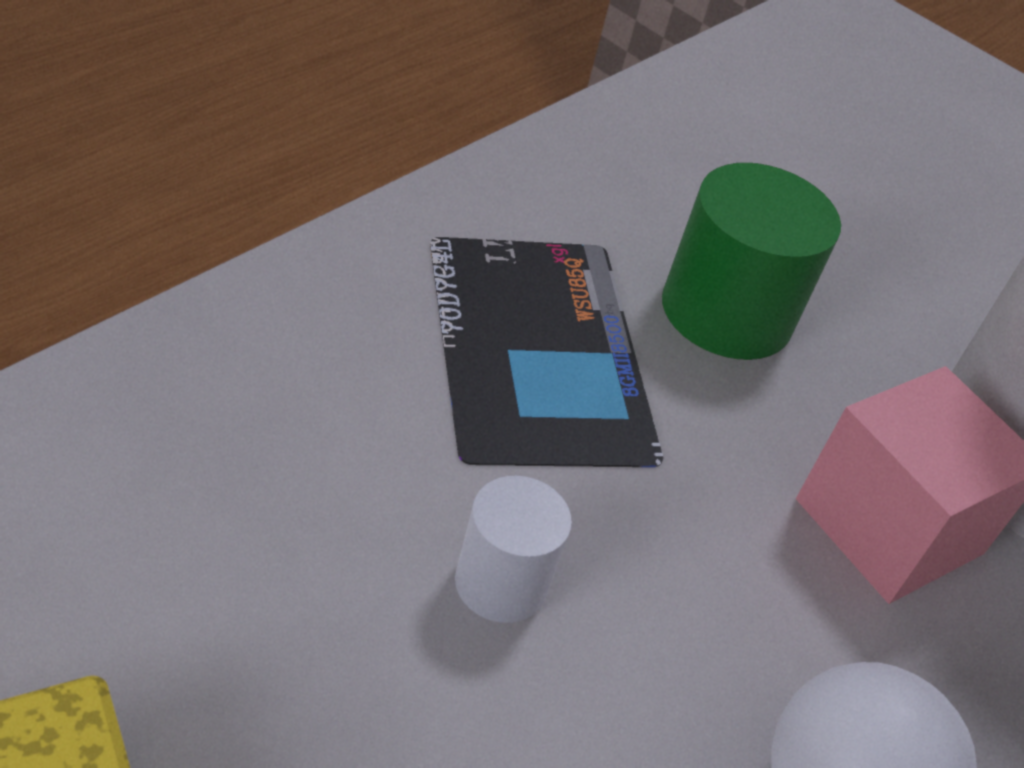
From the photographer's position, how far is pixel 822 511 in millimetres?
321

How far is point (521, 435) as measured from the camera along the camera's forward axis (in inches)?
12.81

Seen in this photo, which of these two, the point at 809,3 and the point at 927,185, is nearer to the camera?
the point at 927,185

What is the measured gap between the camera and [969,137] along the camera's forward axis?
46.8 cm

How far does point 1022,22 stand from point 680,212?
8.043 feet

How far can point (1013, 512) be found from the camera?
31.4 cm

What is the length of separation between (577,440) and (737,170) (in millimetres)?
93

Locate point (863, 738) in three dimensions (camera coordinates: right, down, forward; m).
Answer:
(0.066, 0.067, 0.239)

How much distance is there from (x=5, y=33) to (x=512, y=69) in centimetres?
78.5

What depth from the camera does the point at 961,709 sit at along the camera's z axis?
0.293 meters

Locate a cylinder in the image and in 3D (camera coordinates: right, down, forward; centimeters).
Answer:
(512, 548), at (0.0, 3.5, 26.9)

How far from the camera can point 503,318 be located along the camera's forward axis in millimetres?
354

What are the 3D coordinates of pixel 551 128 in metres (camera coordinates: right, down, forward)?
(0.013, -0.085, 0.423)

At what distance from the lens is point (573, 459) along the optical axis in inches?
12.72

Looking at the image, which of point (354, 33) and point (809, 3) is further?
point (354, 33)

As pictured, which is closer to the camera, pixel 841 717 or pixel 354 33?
pixel 841 717

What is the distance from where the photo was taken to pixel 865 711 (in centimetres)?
24.2

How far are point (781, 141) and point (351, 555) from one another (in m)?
0.236
